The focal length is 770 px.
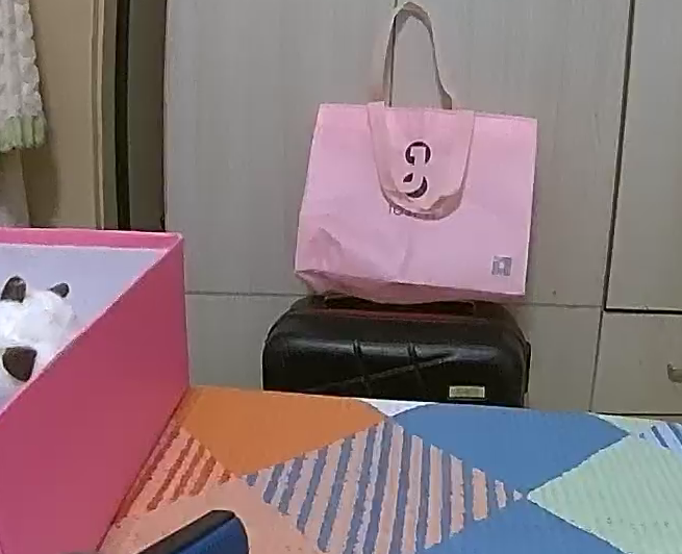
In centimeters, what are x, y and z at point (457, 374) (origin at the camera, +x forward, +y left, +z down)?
(99.4, -15.0, 12.6)

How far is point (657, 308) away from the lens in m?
1.180

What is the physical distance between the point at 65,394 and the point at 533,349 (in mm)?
992

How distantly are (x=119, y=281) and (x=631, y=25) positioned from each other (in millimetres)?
873

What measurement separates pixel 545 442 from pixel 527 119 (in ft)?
2.195

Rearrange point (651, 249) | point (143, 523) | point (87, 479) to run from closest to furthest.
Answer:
1. point (87, 479)
2. point (143, 523)
3. point (651, 249)

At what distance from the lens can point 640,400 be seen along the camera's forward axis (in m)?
1.228

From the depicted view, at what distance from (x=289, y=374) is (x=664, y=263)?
24.07 inches

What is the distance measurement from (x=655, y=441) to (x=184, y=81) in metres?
0.913

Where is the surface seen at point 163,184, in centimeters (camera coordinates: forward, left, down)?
(124.7, 29.2, -15.1)

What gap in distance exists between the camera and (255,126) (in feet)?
3.816

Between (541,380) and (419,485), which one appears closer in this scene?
(419,485)

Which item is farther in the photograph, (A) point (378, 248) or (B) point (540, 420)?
(A) point (378, 248)

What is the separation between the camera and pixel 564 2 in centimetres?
106.6

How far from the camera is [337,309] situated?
1082 mm

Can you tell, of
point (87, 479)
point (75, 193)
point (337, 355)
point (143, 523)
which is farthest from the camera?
point (75, 193)

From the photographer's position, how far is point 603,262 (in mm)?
1167

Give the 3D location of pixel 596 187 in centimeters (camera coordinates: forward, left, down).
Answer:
(113.6, -38.4, -14.0)

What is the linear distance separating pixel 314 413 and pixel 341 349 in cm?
49.8

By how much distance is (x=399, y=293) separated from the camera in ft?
3.483

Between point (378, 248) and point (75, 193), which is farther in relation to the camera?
point (75, 193)

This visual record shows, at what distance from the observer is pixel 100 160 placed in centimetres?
132.8

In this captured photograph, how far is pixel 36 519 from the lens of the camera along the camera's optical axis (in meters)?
0.298
